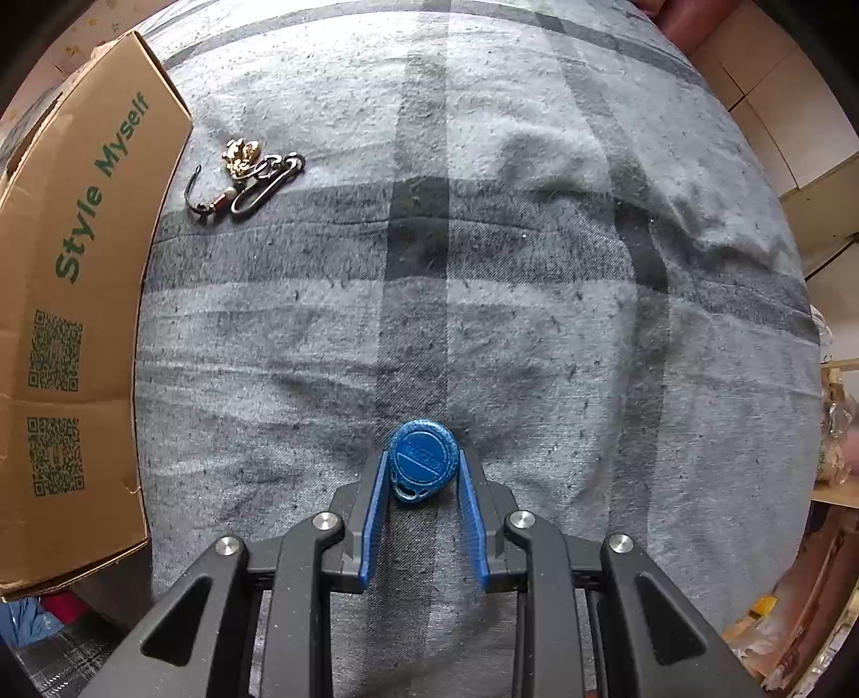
> Which direction, as seen by the camera, would carry the blue key fob at 422,451 toward the keychain at 269,171 rather than away from it: right or left?
Left
> The keychain at 269,171 is not as close as the blue key fob at 422,451 to which side edge of the photo, left or right?
Right
